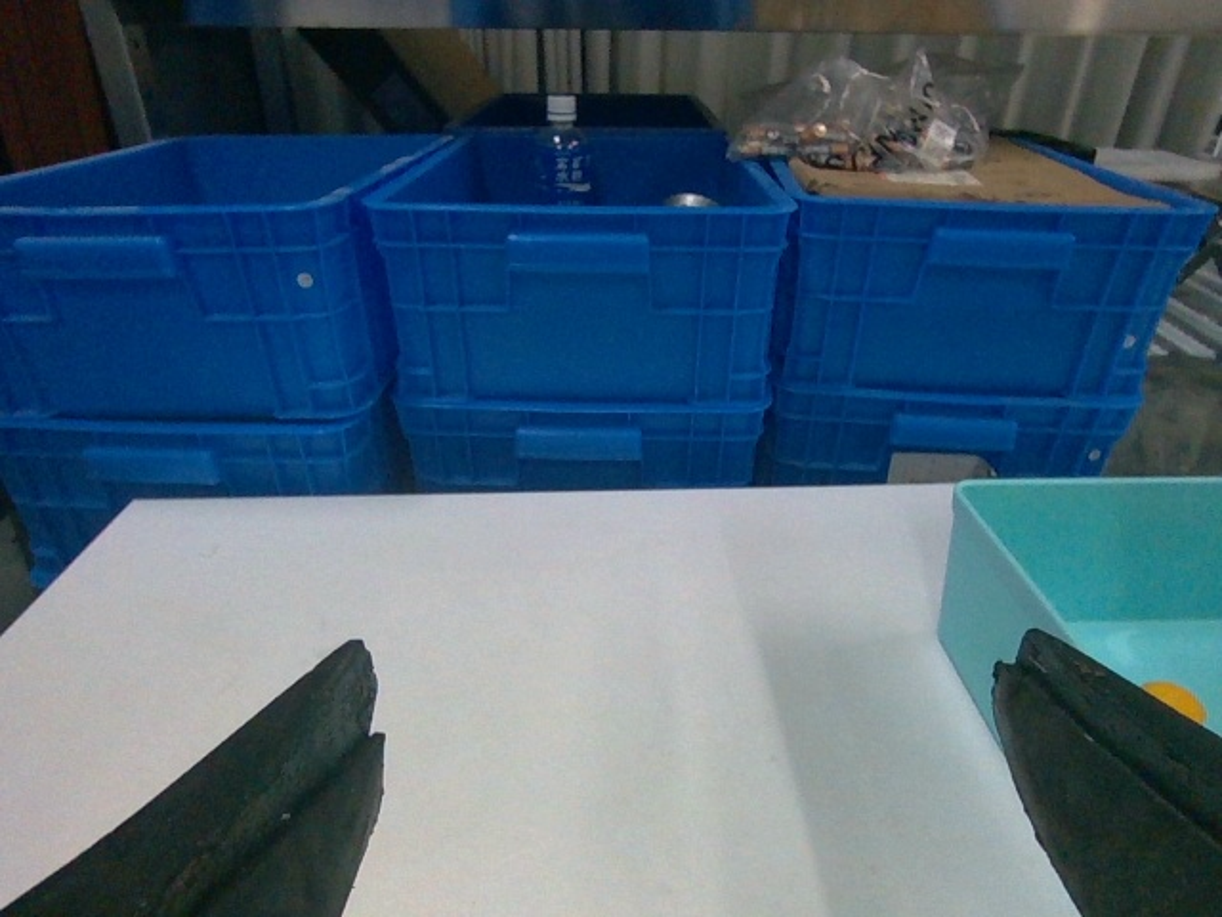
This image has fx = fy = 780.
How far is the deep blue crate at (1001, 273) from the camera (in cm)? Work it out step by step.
True size ~ 30.2 cm
Edges: (793, 273), (1177, 273)
Apparent size = 1177 - 793 = 384 px
Distance from the camera = focal length * true size / apparent size = 780 * 30.2 / 384 = 61.3 cm
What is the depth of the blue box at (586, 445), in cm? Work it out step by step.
True size ~ 29.0 cm
Edges: (411, 445), (755, 445)
Apparent size = 755 - 411 = 344 px
Distance from the camera = focal length * true size / apparent size = 780 * 29.0 / 344 = 65.8 cm
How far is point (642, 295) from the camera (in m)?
0.582
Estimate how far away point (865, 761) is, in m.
0.387
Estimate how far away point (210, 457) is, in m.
0.595
